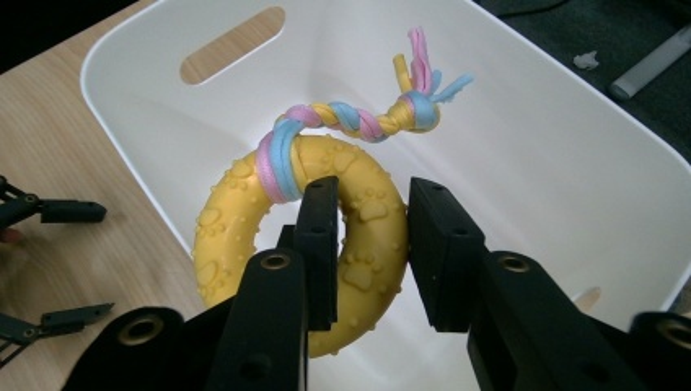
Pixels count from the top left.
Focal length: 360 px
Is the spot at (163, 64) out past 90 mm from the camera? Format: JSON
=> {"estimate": true}
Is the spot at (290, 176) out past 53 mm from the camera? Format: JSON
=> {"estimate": true}
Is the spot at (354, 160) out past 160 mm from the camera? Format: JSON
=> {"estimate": false}
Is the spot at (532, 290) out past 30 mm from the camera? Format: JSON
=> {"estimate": true}
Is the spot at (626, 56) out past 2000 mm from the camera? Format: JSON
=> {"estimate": false}
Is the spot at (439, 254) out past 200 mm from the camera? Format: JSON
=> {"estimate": false}
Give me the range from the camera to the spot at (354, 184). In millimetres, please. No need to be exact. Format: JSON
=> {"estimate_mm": 100}
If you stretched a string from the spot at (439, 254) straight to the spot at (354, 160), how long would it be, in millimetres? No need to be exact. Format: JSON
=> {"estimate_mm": 39}
